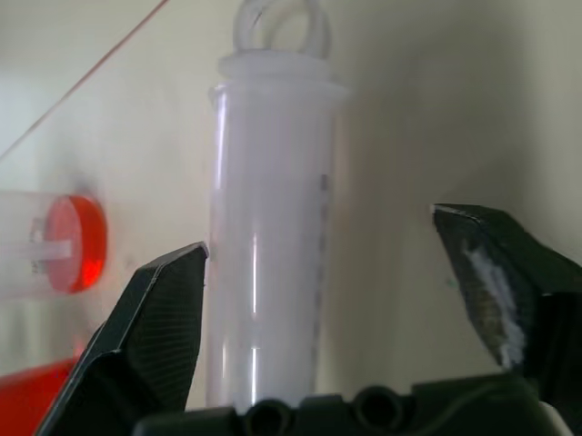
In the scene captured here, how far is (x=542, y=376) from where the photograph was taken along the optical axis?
61 mm

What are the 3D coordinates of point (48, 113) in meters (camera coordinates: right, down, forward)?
(-0.174, -0.077, 0.260)

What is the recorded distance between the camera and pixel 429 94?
100mm

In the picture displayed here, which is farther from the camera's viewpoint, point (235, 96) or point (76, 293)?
point (76, 293)

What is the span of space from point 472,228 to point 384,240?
0.107 feet

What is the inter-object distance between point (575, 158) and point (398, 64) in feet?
0.169

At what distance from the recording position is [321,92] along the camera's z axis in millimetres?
95

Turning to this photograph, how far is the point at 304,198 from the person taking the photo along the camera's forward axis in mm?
93

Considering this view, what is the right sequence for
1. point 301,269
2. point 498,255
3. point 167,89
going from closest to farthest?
point 498,255, point 301,269, point 167,89

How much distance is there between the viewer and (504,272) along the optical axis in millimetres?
66

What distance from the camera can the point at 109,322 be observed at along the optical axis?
0.217 ft

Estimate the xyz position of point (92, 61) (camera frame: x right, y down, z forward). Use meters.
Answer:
(-0.118, -0.096, 0.217)

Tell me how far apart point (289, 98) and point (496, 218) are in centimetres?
5.7

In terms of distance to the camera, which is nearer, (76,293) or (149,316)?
(149,316)

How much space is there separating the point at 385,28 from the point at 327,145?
0.041 metres

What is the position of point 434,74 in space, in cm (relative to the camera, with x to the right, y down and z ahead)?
(4.1, -4.0, 10.0)

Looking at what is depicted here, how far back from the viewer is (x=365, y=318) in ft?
0.357

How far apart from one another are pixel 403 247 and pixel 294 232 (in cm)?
3.3

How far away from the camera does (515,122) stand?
0.090m

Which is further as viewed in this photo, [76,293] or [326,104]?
[76,293]

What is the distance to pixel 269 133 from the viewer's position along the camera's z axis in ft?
0.310

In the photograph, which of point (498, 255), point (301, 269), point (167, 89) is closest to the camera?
point (498, 255)
